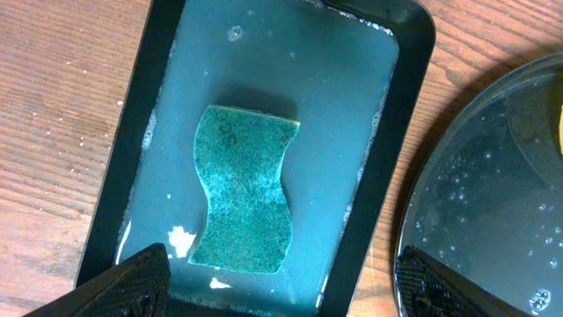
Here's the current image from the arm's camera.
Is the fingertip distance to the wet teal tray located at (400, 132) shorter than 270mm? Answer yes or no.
yes
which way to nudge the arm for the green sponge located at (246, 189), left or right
left
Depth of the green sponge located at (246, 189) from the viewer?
approx. 199mm
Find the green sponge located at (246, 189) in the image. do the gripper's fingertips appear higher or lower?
lower
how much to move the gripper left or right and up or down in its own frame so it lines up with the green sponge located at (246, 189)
left by 25mm, down by 35mm
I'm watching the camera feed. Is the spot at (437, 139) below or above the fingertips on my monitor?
above
